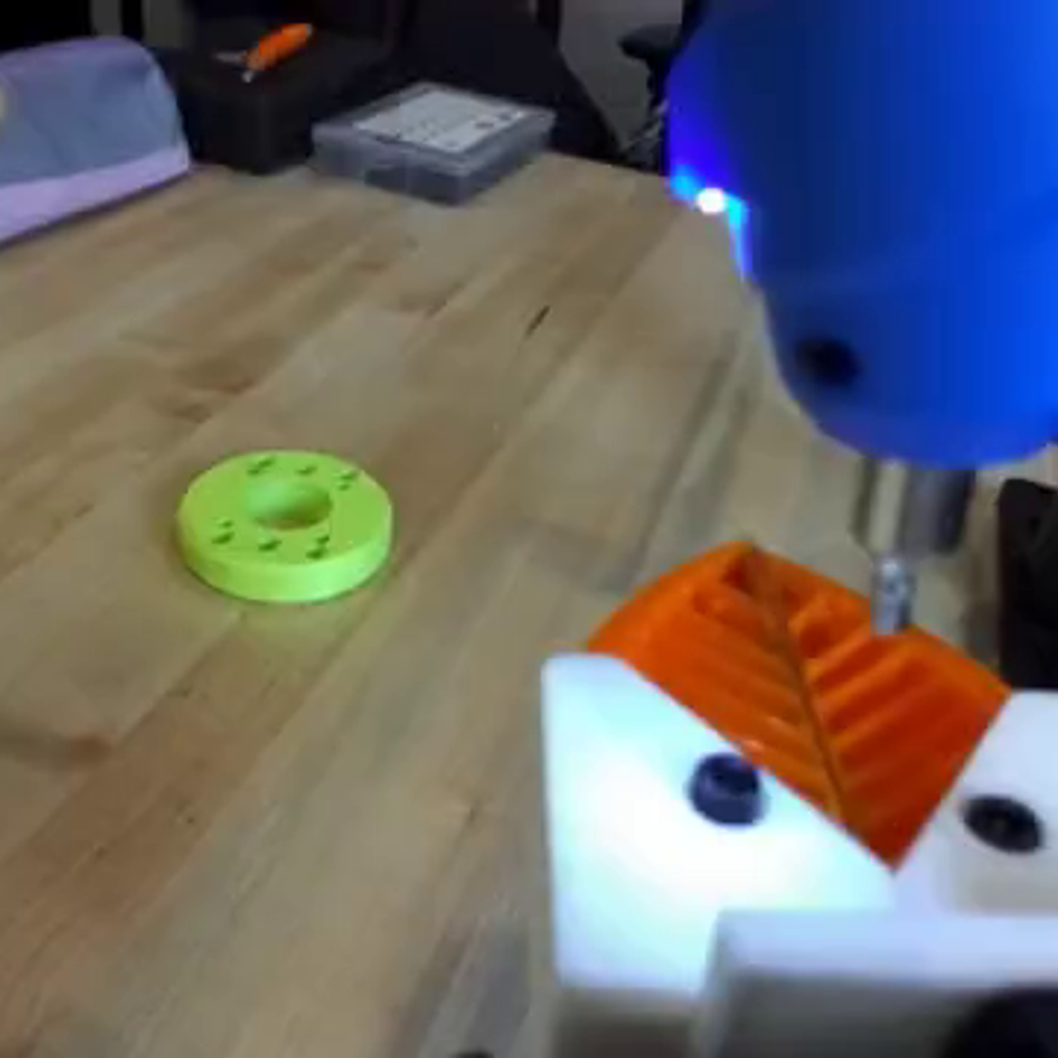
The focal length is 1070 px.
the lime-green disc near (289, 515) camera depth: 46.7 cm
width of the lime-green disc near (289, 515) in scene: 8.7 cm
